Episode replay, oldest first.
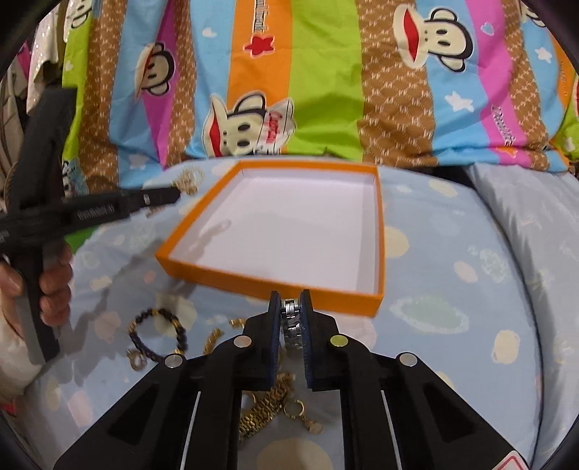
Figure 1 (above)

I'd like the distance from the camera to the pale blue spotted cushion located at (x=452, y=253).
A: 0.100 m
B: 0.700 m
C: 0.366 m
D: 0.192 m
D
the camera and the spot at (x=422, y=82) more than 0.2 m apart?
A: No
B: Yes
B
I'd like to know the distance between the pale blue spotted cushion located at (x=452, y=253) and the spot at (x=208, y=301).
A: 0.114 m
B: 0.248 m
B
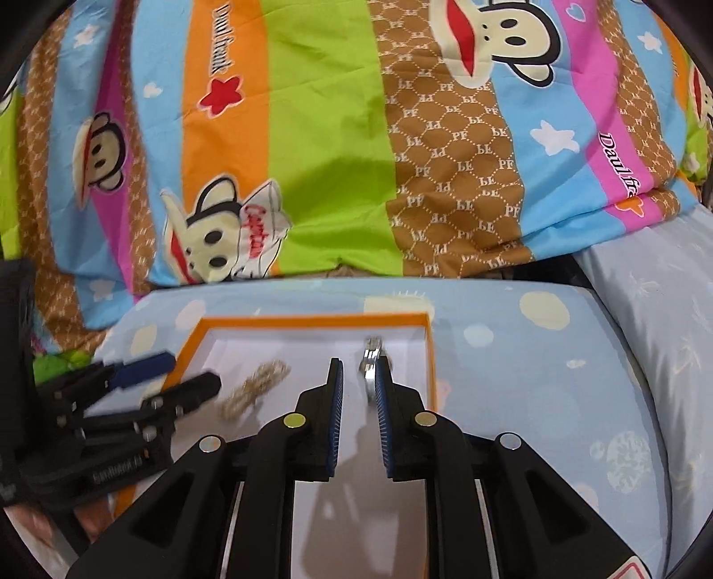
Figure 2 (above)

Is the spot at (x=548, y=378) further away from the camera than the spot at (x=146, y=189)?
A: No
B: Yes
A
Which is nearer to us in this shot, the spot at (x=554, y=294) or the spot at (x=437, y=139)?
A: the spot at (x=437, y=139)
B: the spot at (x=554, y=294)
B
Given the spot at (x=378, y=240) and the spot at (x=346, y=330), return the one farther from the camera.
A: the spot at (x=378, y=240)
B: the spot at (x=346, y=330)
A
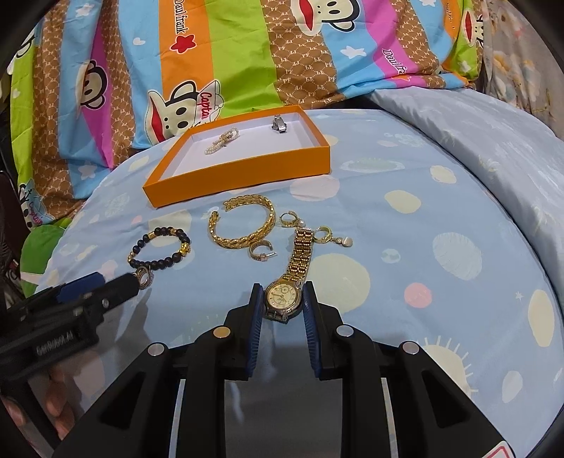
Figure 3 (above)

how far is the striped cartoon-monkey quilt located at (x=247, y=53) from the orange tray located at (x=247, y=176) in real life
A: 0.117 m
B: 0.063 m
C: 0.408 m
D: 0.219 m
C
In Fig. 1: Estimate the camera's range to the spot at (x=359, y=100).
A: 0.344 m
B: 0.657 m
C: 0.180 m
A
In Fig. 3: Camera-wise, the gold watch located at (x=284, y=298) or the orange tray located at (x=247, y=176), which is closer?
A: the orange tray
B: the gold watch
B
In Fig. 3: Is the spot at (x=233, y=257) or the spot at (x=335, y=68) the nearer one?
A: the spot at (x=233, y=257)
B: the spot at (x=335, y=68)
A
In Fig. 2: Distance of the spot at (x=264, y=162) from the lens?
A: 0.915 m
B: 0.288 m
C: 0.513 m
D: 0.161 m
B
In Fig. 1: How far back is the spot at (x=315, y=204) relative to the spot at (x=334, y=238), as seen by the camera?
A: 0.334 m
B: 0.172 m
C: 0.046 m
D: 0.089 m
C
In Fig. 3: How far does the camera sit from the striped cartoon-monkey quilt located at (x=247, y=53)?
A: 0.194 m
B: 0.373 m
B
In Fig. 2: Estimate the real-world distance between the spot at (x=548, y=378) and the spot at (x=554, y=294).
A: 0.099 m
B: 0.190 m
A
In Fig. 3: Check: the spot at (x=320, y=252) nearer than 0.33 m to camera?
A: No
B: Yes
B
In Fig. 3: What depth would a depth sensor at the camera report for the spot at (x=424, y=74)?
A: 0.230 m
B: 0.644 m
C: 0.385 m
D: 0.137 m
C
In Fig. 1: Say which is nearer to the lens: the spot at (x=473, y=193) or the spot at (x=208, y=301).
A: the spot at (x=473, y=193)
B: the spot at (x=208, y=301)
B
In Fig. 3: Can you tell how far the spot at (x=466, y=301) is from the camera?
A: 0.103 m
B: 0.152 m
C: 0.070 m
A
